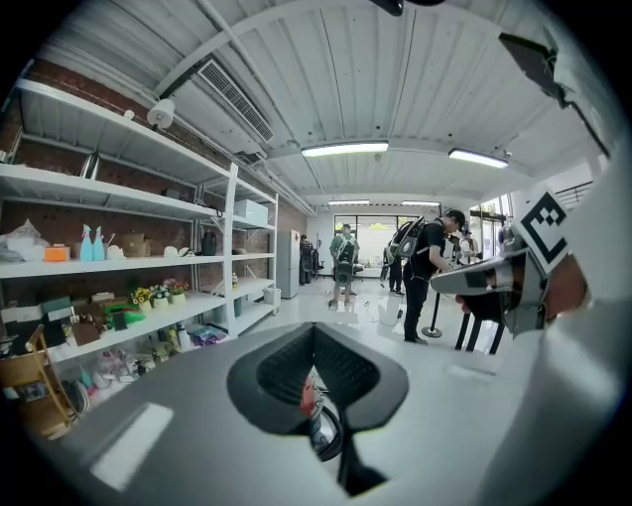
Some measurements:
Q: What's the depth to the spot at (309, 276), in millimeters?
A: 4769
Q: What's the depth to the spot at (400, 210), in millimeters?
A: 5183
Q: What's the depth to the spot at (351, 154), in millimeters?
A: 2485
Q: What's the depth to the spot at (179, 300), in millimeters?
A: 1010
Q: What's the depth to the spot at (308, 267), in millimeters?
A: 4466
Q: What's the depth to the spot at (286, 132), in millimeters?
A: 1924
